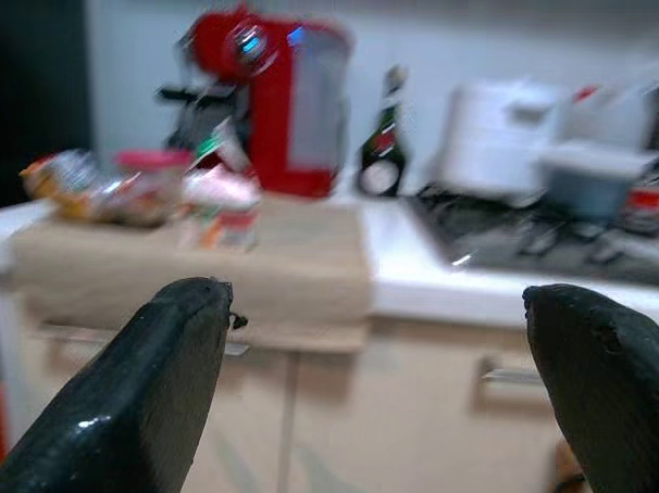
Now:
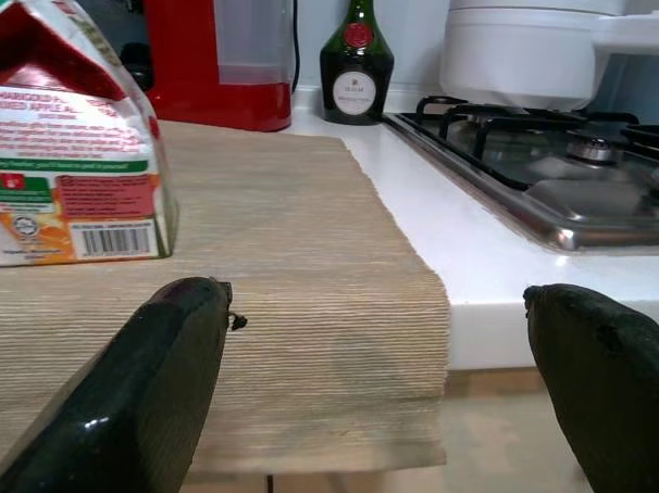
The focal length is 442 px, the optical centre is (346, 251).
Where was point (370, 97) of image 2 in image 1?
[388, 182]
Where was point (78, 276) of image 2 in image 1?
[217, 251]
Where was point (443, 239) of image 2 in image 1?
[387, 259]
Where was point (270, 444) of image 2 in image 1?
[286, 335]
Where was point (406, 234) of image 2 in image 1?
[370, 256]
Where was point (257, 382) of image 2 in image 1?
[284, 302]
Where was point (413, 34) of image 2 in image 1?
[428, 140]
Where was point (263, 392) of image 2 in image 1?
[286, 307]
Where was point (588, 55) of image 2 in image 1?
[532, 166]
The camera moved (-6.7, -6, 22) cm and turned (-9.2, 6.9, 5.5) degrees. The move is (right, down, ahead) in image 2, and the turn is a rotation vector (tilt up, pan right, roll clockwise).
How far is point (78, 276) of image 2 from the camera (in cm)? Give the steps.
In image 1: (217, 251)
Lens distortion: small
Without the rotation = (217, 251) rotated by (9.2, -6.9, -5.5) degrees = (152, 194)
Disparity in y = 194 − 276 = -82 px
Pixels from centre = 194 − 251 = -57 px
Depth = (focal length × move down − pixels from centre × move ahead) / disparity = (442 × (-6) − (-57) × 22) / (-82) = (-2652 − (-1254)) / (-82) = -1398 / (-82) = 17.0 cm
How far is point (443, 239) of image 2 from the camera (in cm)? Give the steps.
In image 1: (387, 259)
Lens distortion: small
Without the rotation = (387, 259) rotated by (9.2, -6.9, -5.5) degrees = (331, 186)
Disparity in x = 331 − 443 = -112 px
Pixels from centre = 331 − 346 = -15 px
Depth = (focal length × move right − pixels from centre × move ahead) / disparity = (442 × (-6.7) − (-15) × 22) / (-112) = (-2961.4 − (-330)) / (-112) = -2631.4 / (-112) = 23.5 cm
